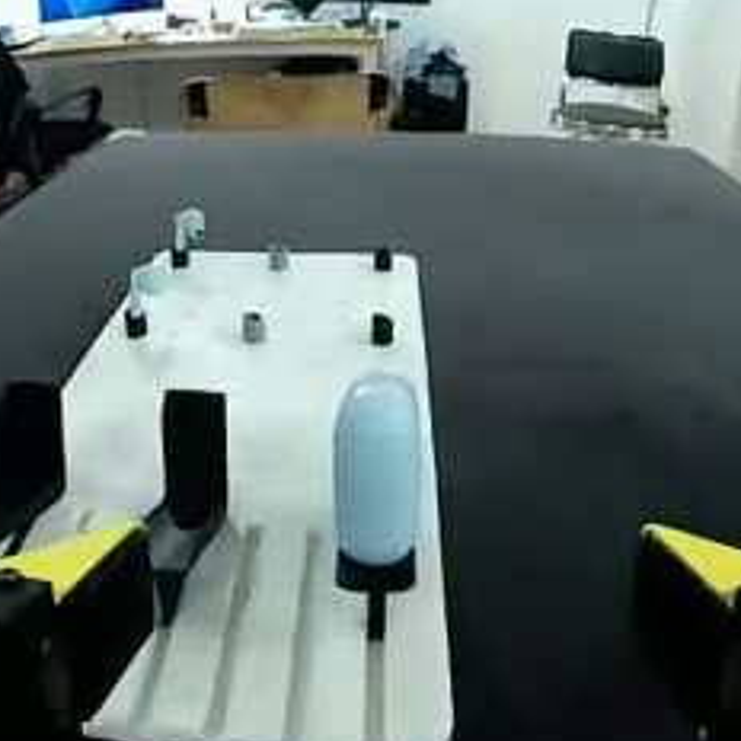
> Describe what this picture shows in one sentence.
A white board with short pegs, two earbuds and an upright pale blue rounded object sits on a dark table, with black and yellow gripper parts at the lower edges and office chairs and a desk in the background.
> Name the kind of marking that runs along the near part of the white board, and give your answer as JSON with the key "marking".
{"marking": "parallel straight grooves"}
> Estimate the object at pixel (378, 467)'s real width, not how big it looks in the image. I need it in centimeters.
2.2 cm
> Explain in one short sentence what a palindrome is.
A palindrome is a word or phrase that reads the same forwards and backwards.
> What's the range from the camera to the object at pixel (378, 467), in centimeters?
16.5 cm
